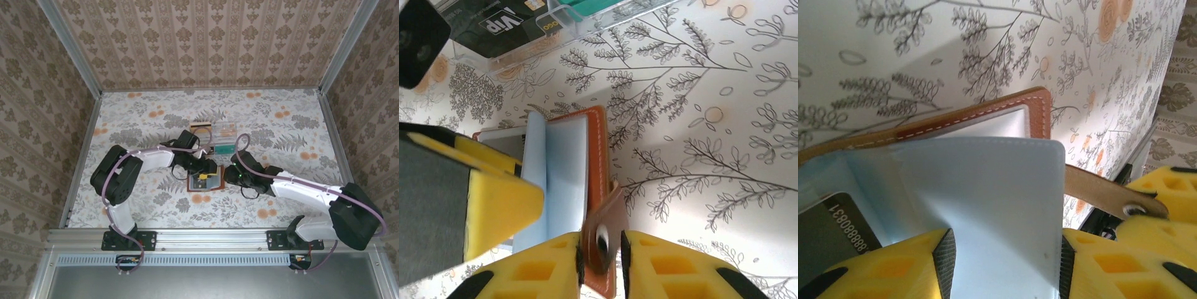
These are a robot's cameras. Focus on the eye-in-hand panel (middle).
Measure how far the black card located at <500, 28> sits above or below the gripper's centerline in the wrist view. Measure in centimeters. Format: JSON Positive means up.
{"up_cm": 7.7}
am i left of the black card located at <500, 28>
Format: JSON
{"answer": false}
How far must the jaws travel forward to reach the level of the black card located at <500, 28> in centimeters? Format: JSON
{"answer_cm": 12.8}
